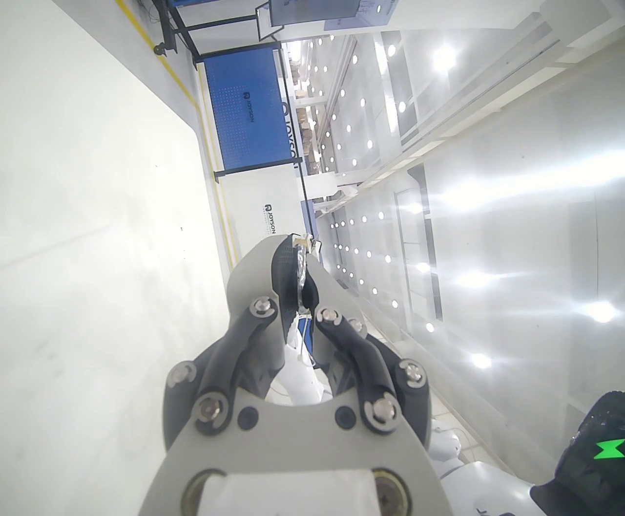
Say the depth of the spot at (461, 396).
455.6 cm.
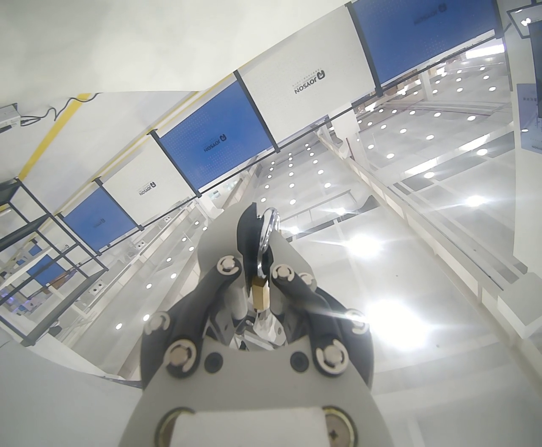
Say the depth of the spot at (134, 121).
222.9 cm.
